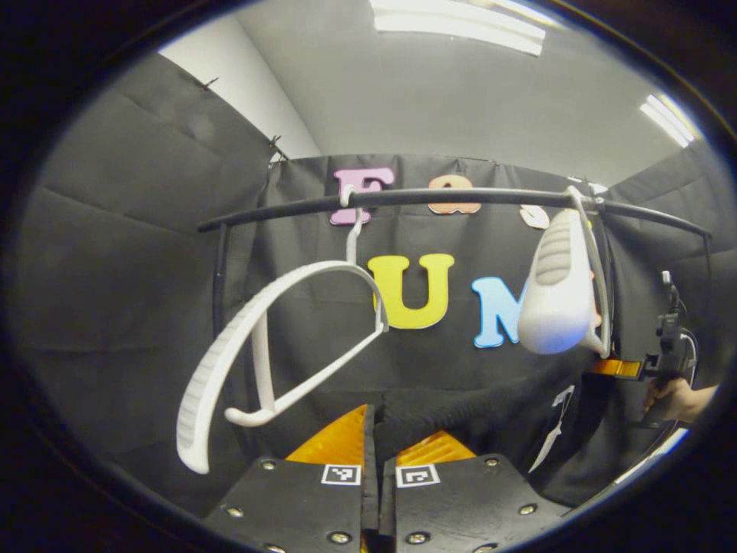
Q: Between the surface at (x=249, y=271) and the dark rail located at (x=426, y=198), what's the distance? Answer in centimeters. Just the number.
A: 88.5
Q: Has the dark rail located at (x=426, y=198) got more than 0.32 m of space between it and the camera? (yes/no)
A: no
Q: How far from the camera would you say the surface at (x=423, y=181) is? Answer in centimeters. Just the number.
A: 108.7
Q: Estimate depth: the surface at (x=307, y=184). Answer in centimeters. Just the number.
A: 110.3
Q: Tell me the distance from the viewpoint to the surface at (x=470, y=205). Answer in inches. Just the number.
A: 39.9
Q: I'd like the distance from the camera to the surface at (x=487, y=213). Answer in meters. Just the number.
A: 1.006
